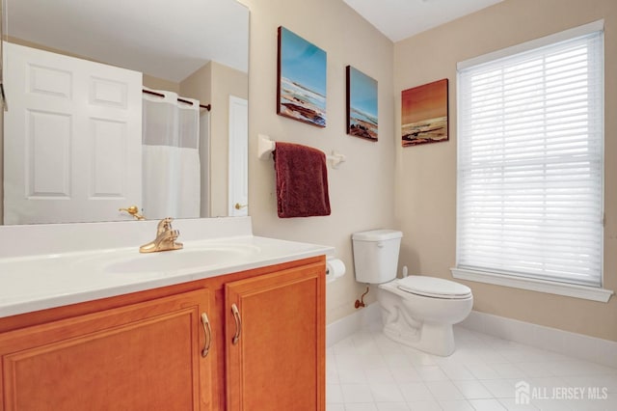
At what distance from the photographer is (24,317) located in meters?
0.56

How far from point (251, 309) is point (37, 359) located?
467 millimetres

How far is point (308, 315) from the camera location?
105 cm

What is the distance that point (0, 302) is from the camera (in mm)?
531

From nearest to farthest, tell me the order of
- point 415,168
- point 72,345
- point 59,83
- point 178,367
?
point 72,345 < point 178,367 < point 59,83 < point 415,168

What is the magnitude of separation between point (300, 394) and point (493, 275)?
1.75 metres

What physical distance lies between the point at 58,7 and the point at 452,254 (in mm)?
2580

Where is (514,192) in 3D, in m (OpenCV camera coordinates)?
(1.42, -0.09, 2.08)

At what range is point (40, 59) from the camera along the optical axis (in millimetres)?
995

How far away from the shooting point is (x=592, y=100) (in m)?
1.81

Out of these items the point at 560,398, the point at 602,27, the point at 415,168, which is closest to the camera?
the point at 560,398

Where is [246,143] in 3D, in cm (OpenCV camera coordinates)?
(-31, -31, 153)

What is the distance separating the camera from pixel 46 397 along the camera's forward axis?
0.57 meters

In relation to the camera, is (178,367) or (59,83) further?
(59,83)

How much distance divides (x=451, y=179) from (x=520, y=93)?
0.72m

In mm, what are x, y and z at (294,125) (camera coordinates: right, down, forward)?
(-82, -466, 1769)

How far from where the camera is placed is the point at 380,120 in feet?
8.11

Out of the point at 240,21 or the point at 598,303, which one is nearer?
the point at 240,21

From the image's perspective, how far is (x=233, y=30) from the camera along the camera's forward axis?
1473 mm

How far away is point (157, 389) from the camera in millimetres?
704

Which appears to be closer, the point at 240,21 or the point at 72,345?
the point at 72,345

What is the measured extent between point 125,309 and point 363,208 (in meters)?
1.83

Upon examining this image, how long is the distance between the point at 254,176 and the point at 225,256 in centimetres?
55
